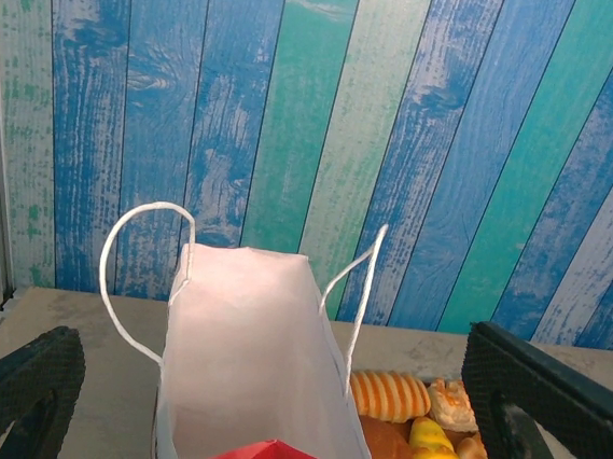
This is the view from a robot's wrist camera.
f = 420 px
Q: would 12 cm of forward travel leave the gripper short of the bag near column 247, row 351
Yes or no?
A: Yes
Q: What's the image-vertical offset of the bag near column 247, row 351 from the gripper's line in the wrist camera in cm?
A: Down by 25.5 cm
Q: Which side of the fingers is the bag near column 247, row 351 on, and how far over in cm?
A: Left by 2.5 cm
